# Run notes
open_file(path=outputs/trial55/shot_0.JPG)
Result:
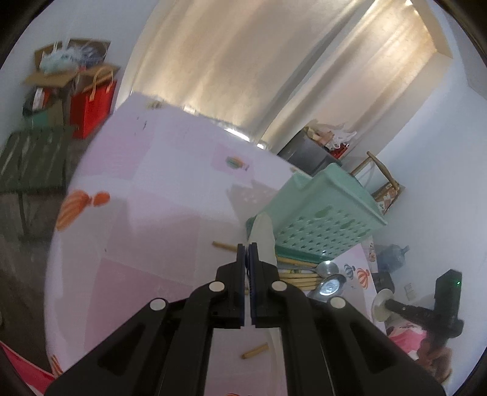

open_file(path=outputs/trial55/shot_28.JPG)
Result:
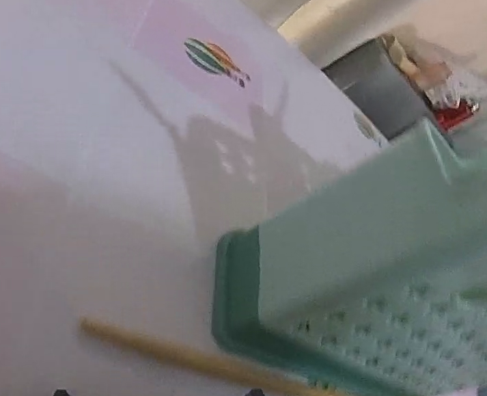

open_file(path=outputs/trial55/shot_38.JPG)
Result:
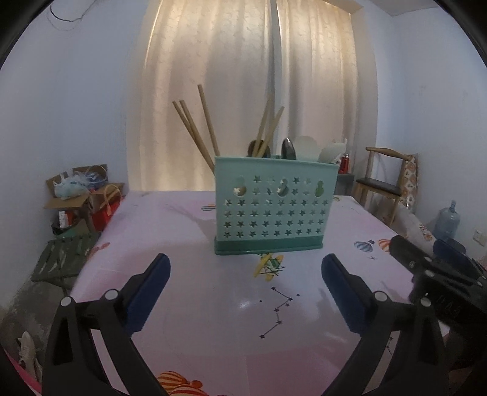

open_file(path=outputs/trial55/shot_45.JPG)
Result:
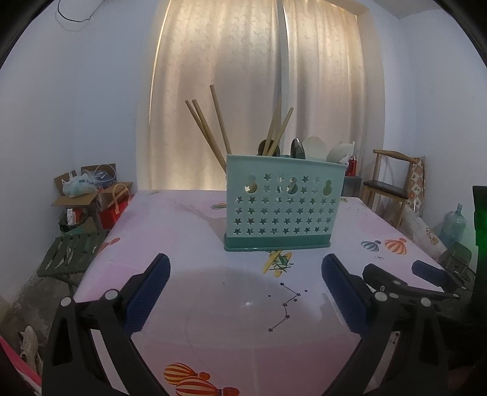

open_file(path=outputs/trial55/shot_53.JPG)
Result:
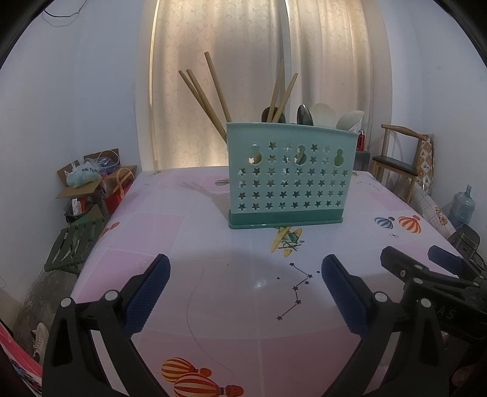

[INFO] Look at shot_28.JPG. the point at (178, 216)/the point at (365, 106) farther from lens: the point at (365, 106)
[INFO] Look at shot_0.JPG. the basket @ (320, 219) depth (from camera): 23.0 cm
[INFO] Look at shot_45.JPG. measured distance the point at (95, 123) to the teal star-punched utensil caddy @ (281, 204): 144.7 cm
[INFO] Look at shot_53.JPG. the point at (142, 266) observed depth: 19.2 cm
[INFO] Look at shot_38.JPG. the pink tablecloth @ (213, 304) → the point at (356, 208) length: 49.8 cm
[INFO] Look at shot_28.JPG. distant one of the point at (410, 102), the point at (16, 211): the point at (410, 102)
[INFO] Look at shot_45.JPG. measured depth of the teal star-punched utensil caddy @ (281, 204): 26.7 cm
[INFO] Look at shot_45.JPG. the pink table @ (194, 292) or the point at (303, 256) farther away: the point at (303, 256)
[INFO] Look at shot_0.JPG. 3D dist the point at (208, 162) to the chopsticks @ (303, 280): 26.8 cm
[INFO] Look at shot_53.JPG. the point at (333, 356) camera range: 10.3 cm
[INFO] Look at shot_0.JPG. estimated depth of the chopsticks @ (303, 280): 28.0 cm
